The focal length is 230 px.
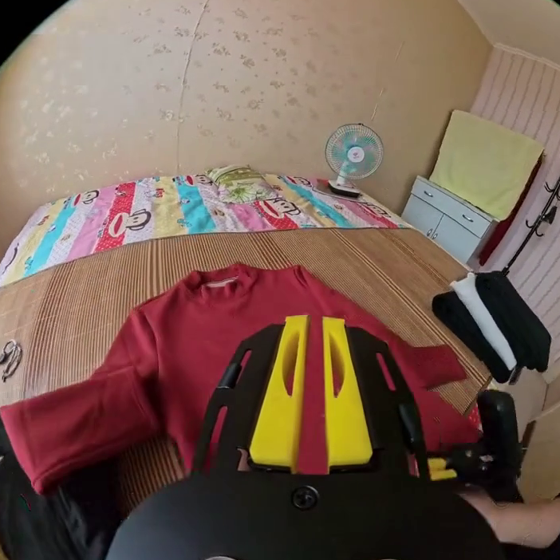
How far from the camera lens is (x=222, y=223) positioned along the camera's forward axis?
86.4cm

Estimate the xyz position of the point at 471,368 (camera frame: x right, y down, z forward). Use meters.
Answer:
(0.536, 0.229, 0.447)

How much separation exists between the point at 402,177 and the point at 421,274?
62.15 inches

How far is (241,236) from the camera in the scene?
0.794 meters

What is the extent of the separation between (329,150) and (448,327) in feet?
4.026

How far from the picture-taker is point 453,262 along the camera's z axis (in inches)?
37.43

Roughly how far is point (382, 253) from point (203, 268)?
681 mm

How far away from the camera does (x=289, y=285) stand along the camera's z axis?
0.591m

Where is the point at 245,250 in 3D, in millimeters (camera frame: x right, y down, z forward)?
(-110, -93, 719)

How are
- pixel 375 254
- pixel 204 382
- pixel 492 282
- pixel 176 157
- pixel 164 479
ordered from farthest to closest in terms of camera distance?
1. pixel 176 157
2. pixel 375 254
3. pixel 492 282
4. pixel 204 382
5. pixel 164 479

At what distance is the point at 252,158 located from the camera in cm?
136.6

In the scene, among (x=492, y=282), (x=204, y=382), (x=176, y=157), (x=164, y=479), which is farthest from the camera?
(x=176, y=157)

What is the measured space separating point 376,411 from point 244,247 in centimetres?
70.3

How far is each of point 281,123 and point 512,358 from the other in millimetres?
1652

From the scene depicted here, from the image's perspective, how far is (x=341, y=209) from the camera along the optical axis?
120.4cm

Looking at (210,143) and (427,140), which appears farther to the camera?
(427,140)

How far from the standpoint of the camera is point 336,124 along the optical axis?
1.384 m

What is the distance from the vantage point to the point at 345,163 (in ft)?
4.388

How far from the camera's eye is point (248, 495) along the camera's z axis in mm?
39

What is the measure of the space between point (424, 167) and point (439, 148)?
0.308 metres

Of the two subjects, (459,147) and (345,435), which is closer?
(345,435)

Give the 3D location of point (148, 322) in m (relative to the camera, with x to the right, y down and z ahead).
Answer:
(-0.269, 0.076, 0.417)

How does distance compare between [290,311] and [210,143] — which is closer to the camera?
[290,311]
